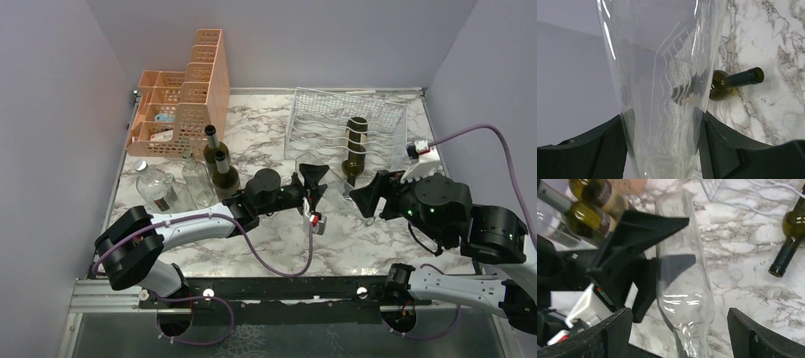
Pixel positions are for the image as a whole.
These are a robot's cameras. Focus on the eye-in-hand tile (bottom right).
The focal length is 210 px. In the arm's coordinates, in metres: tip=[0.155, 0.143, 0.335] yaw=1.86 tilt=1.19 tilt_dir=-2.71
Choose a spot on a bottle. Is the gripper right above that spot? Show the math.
Bottle: pixel (683, 284)
Where the gripper would land: (707, 323)
Gap right in the image ≈ -0.024 m
Gap up in the image ≈ 0.043 m
Image right, in the arm's axes = (cos(yaw), sin(yaw)) = (cos(1.86), sin(1.86)) = (-0.285, 0.958)
Image up, in the arm's axes = (-sin(yaw), cos(yaw)) = (-0.958, -0.285)
Move = gap right × image right + gap up × image up = -0.024 × (-0.285, 0.958) + 0.043 × (-0.958, -0.285) = (-0.034, -0.035) m
Goal = tip + move = (0.155, 0.143) + (-0.034, -0.035) = (0.121, 0.108) m
Length of the move = √((-0.034)² + (-0.035)²) = 0.049 m
Lined up (within 0.02 m)? 0.049 ≥ 0.02, so no
